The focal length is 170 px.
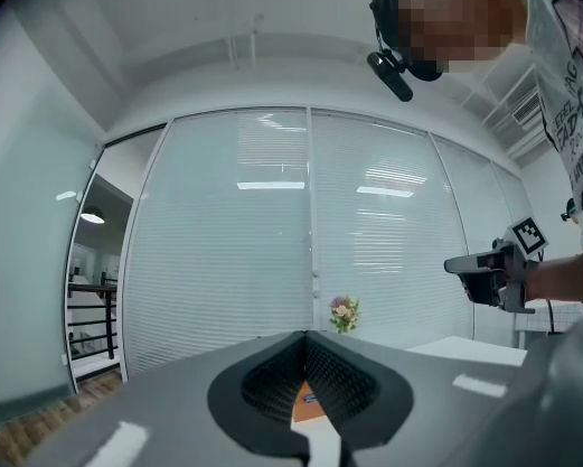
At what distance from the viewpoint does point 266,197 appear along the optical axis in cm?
92.6

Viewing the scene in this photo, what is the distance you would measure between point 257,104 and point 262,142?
1.399 feet

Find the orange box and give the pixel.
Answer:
(304, 398)

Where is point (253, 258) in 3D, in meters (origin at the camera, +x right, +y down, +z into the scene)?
(-0.189, 0.120, 0.822)

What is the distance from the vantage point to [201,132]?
3.600ft

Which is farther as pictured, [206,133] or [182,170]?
[206,133]

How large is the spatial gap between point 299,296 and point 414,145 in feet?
4.797

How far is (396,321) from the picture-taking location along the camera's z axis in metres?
0.707

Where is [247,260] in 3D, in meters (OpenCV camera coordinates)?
(-0.217, 0.130, 0.819)

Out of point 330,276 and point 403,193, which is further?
point 403,193

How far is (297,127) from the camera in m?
1.110

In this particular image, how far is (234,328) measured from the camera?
71.5 centimetres

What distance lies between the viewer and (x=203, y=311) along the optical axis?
2.420 ft

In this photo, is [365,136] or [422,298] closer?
[422,298]

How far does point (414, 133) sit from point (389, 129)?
0.872 ft

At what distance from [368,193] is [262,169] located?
0.647m

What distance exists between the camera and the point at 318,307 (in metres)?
0.722

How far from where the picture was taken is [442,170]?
1.036 m
